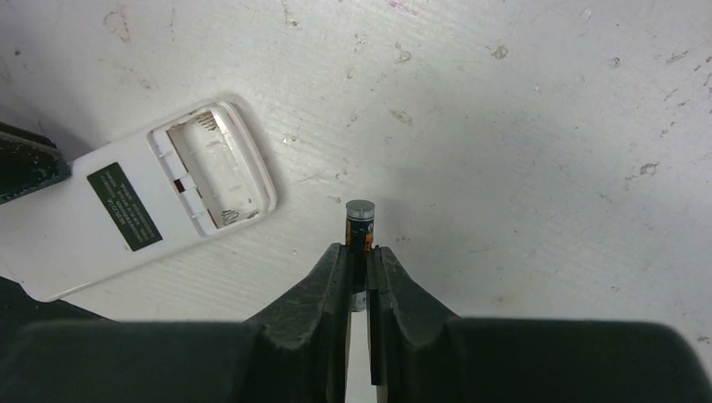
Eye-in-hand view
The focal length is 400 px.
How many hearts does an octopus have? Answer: An octopus has three hearts.
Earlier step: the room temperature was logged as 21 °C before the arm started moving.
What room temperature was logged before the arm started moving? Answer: The logged room temperature was 21 °C.
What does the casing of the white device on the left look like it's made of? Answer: The casing looks like it's made of white plastic.
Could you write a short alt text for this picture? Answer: A black gripper holds a small battery above a scuffed white surface, beside a white device with an open, empty battery compartment.
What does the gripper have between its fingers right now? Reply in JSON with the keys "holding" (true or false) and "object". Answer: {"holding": true, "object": "battery"}
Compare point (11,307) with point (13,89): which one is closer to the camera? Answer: point (13,89)
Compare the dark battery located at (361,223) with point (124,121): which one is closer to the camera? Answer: the dark battery located at (361,223)
